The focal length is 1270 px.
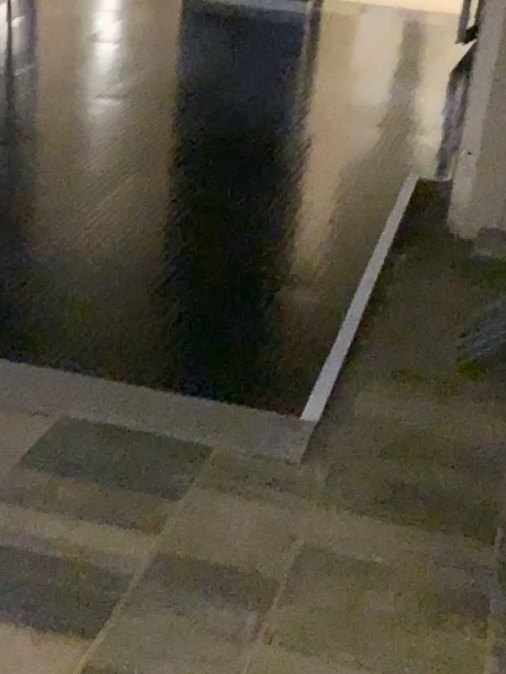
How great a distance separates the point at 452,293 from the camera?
187 inches

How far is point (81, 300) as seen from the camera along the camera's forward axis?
426 cm

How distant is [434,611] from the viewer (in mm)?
2779

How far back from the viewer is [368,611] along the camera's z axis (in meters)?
2.74

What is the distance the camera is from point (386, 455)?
348 cm

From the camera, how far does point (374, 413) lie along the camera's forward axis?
3.73m

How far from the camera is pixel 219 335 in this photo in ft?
13.6

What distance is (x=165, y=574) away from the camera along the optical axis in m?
2.79

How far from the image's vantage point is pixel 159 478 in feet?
10.5

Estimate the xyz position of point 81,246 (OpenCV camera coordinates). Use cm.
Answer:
(-63, -33, 465)
